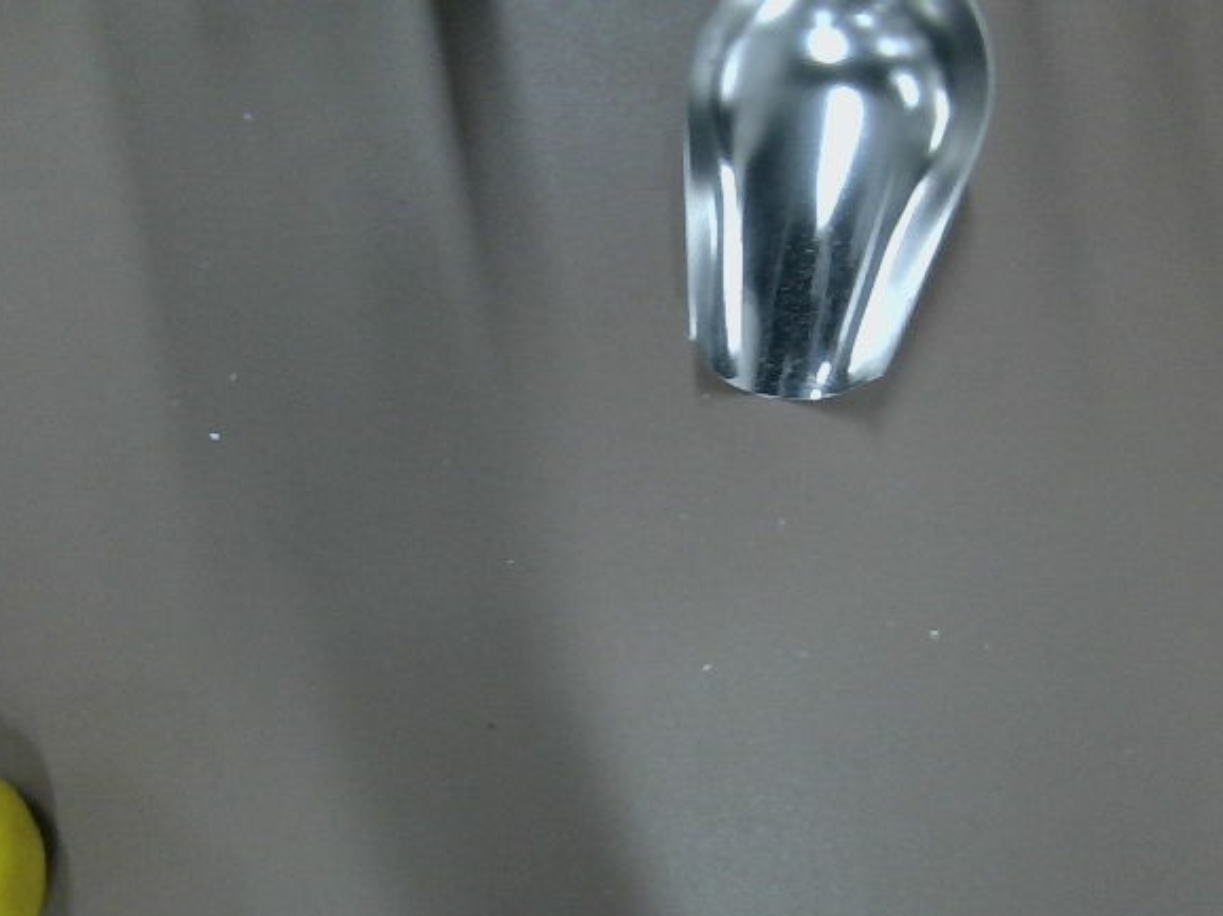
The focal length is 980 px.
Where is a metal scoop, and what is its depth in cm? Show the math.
Pixel: (838, 111)
Opposite edges: (688, 199), (957, 199)
Size in pixels = 957 - 688 = 269 px
Actual size: about 9.0 cm
Depth = focal length * actual size / size in pixels = 980 * 9.0 / 269 = 32.8 cm
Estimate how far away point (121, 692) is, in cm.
37.1
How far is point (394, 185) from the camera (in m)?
0.357
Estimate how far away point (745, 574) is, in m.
0.358
